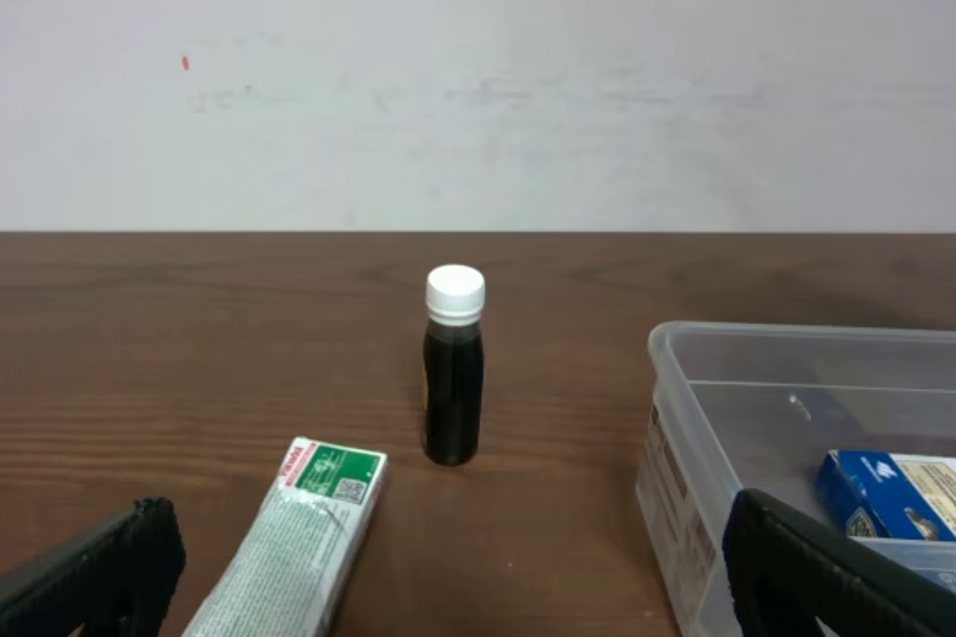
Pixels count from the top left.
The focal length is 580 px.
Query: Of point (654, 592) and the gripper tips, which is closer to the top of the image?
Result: the gripper tips
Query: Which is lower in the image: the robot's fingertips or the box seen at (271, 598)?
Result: the box seen at (271, 598)
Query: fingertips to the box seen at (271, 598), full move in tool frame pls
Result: left by 6.7 cm / down by 13.1 cm / forward by 8.7 cm
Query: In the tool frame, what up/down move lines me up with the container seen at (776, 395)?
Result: down by 9.3 cm
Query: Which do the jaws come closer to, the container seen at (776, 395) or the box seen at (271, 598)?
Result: the box
